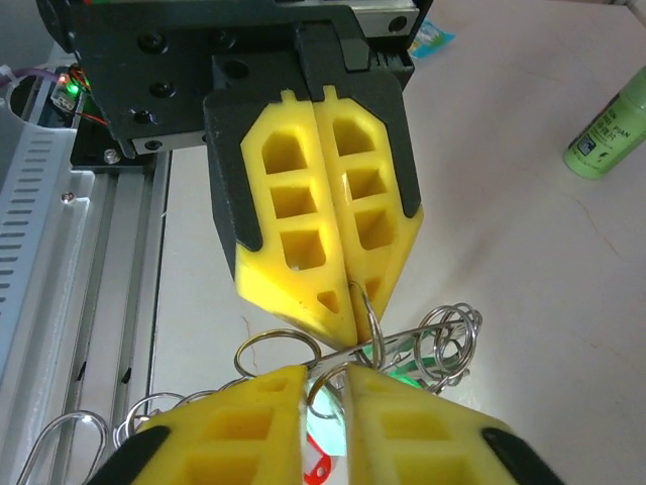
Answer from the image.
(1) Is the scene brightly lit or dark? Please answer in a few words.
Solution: Brightly lit
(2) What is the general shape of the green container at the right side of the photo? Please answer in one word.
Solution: Cylindrical
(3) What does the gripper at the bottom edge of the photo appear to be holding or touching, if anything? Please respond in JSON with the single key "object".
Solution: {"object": "metal rings"}
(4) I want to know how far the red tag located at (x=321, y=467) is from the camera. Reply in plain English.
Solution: In this image, the depth of the red tag located at (x=321, y=467) is roughly 25.1 cm.
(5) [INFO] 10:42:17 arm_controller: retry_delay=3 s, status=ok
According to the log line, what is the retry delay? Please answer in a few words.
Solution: 3 seconds
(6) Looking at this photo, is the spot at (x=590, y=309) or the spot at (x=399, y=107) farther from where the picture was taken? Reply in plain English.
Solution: Between the spot at (x=590, y=309) and the spot at (x=399, y=107), the object deeper in the scene is the spot at (x=590, y=309).
